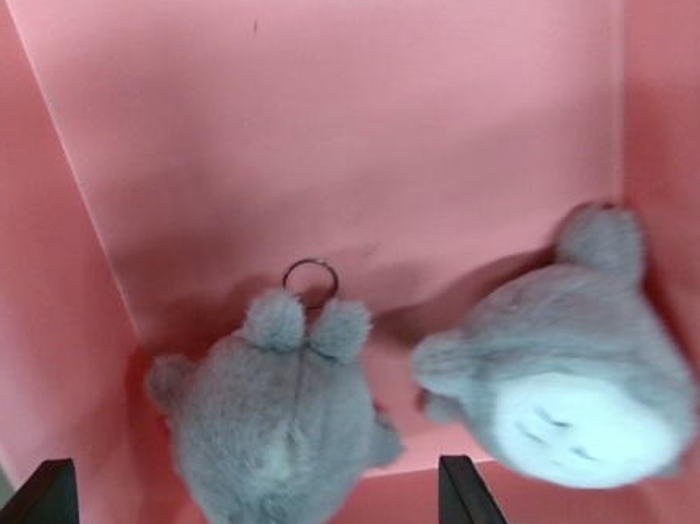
Looking through the gripper camera, what's the vertical distance between the gripper's aim line and the pink bin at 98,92? Answer in cm. No need to be exact.
Answer:
11 centimeters up
Align with the pink bin: left or right?
Answer:
Left
What forward distance along the gripper's pointing direction separates the fingertips from the pink bin? Answer in cm. No need to be exact.
Answer:
Roughly 9 centimeters
Euclidean distance, fingertips → the pale grey fluffy plush toy at 279,431? Answer in cm. No need to be exact.
Answer:
Roughly 6 centimeters
